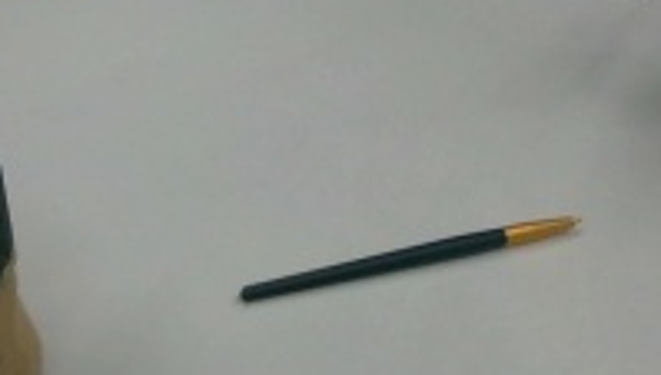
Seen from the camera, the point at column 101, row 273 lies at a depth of 25.5 cm.
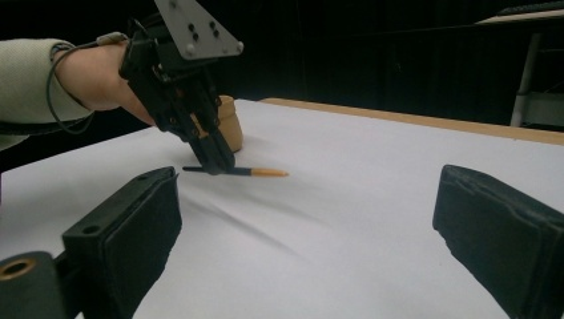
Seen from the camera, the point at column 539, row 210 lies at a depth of 6.1 cm.
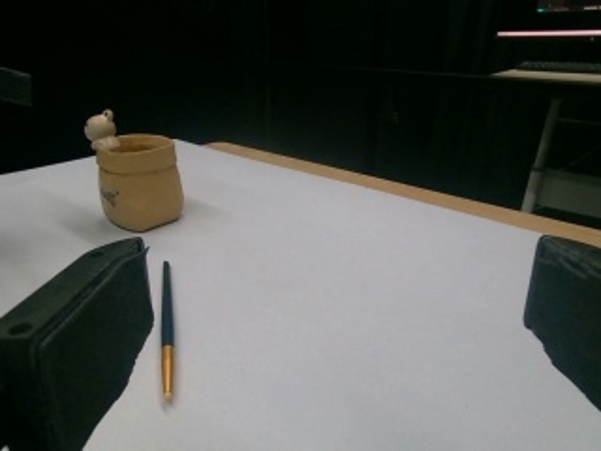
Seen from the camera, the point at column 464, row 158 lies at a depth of 191.0 cm.
